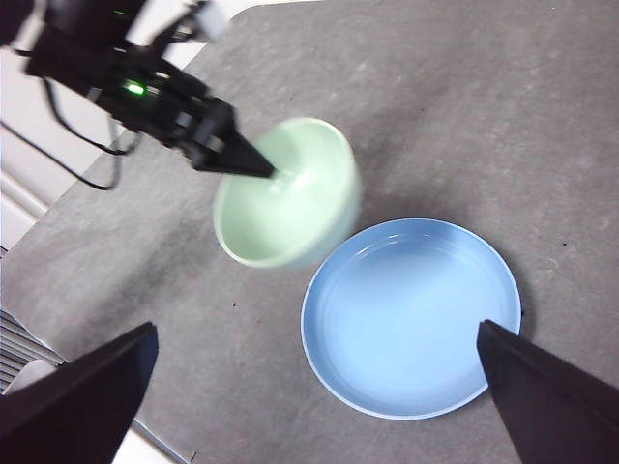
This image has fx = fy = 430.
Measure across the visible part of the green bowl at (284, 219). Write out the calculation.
Real size ≈ 14.2 cm
Opposite edges: (226, 252), (350, 148)
Apparent size = √((350 - 226)² + (252 - 148)²) = 162 px
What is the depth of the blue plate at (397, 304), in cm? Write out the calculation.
Real size ≈ 19.5 cm
Opposite edges: (357, 408), (459, 227)
Apparent size = √((459 - 357)² + (408 - 227)²) = 208 px
Depth = focal length × real size / apparent size = 430 × 19.5 / 208 = 40.3 cm
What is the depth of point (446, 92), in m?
0.59
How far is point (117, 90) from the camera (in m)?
0.34
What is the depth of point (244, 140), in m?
0.40
